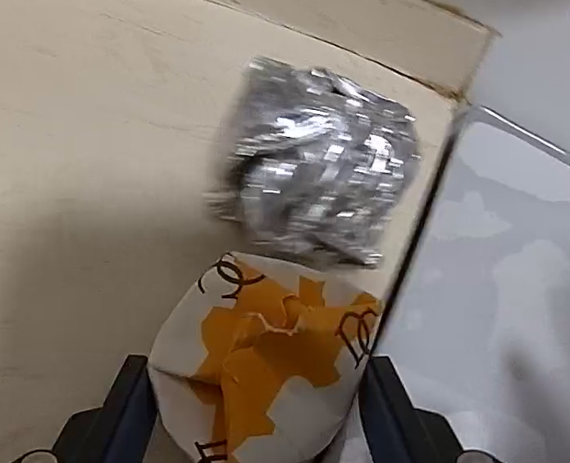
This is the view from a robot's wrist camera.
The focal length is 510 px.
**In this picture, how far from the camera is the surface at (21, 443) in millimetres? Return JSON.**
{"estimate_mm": 119}

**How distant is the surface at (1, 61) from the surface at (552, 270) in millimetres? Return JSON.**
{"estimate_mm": 265}

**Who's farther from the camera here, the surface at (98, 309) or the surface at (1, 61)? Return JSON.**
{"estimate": "surface at (1, 61)"}

